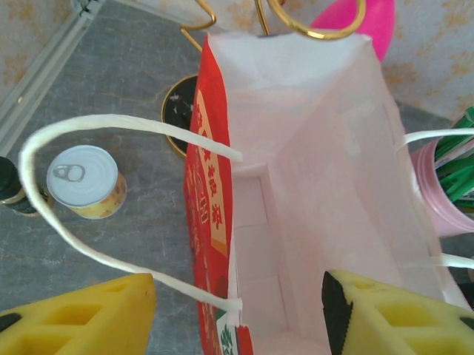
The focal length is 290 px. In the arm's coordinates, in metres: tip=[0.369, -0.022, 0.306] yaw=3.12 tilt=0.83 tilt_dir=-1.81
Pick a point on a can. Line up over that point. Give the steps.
Can: pixel (85, 181)
Where the gripper would land: (219, 286)
Offset right in the picture: about -0.121 m
Offset up in the picture: about 0.112 m
Picture right, in the arm's axes = (cos(yaw), sin(yaw)) = (cos(3.12), sin(3.12)) = (-1.000, 0.022)
Picture up, in the arm's axes = (-sin(yaw), cos(yaw)) = (-0.022, -1.000)
Move = offset right * picture right + offset up * picture up = -0.121 * (-1.000, 0.022) + 0.112 * (-0.022, -1.000) = (0.119, -0.115) m
New position = tip + move = (0.369, -0.022) + (0.119, -0.115) = (0.488, -0.137) m
Length of the move = sqrt(0.119^2 + (-0.115)^2) = 0.165 m
Lined up before the move (within 0.02 m)? 0.165 >= 0.02, so no
